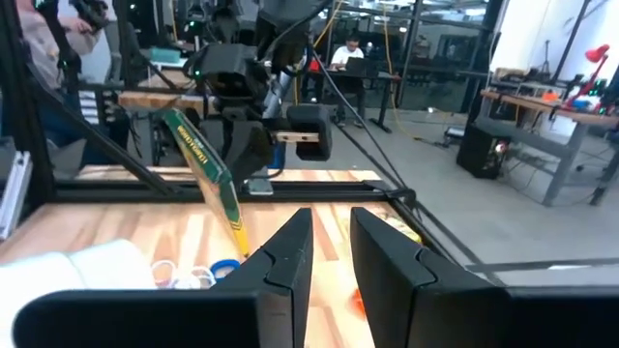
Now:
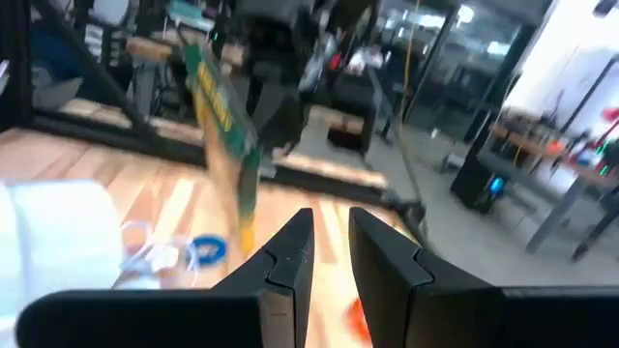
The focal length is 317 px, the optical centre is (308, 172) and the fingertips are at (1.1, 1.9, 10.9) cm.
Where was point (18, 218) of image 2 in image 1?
[82, 278]
